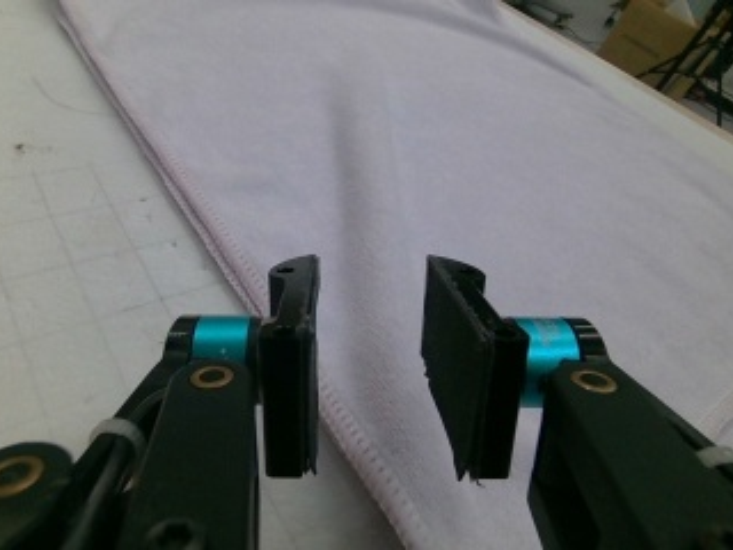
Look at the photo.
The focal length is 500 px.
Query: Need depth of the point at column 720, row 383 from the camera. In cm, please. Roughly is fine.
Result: Depth: 22 cm.
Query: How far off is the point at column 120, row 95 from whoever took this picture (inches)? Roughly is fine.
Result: That's 9 in.
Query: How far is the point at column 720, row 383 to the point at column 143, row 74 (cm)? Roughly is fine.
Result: My estimate is 29 cm.
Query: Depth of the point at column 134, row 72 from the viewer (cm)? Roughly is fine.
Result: The depth is 24 cm.
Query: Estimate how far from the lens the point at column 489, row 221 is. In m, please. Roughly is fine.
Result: The point at column 489, row 221 sits about 0.24 m away.
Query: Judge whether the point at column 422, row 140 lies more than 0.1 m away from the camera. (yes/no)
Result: yes
